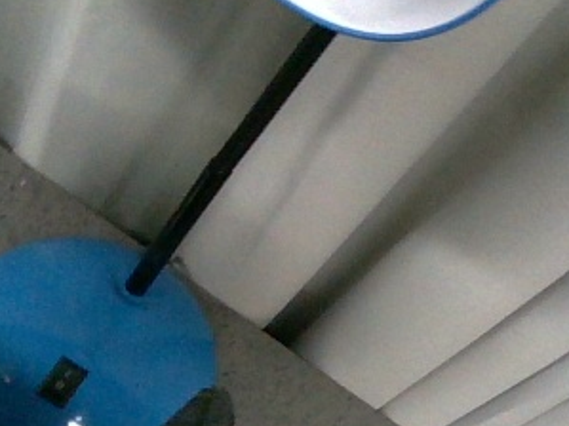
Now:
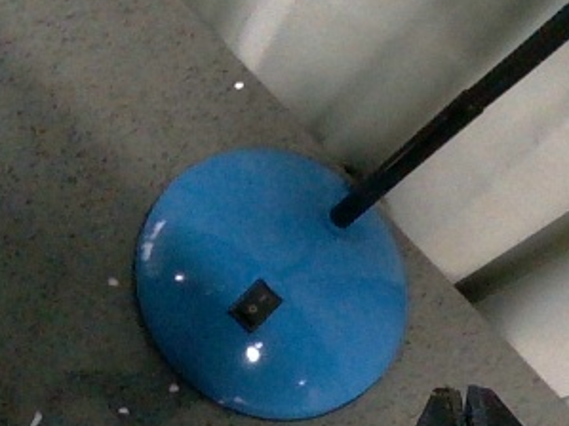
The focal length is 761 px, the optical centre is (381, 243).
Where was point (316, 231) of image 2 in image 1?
[116, 302]
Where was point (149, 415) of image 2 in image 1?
out of view
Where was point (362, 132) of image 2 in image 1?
[151, 205]
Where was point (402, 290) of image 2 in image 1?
[209, 341]
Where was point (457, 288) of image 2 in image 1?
[265, 330]
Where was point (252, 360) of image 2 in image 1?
out of view
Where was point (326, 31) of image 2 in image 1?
[95, 121]
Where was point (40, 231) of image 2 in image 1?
out of view
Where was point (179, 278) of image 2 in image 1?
out of view
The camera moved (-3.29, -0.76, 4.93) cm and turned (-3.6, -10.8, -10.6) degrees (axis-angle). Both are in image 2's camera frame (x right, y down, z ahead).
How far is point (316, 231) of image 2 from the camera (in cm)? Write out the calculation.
Same point in image 1: (116, 302)
Lens distortion: small
Without the rotation = (116, 302) rotated by (3.6, 10.8, 10.6) degrees = (266, 218)
Parallax in x = 266 - 316 = -50 px
Pixels from centre = 266 - 381 = -115 px
Depth = (focal length * move right - pixels from centre * move ahead) / parallax = (761 * (-3.29) - (-115) * 4.93) / (-50) = (-2503.69 - (-566.95)) / (-50) = -1936.74 / (-50) = 38.7 cm
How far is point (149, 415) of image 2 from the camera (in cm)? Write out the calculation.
Same point in image 1: out of view, so can't triangulate
Estimated depth: about 32.5 cm
